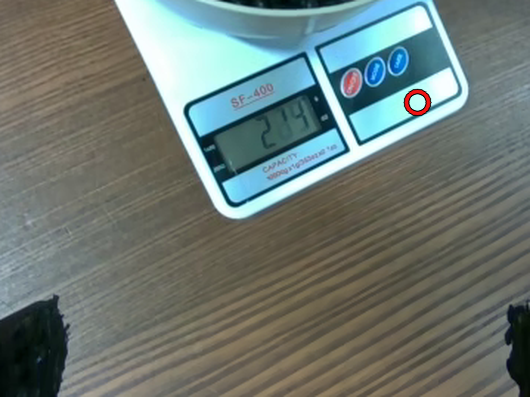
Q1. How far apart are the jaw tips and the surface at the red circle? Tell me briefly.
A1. 18.6 cm.

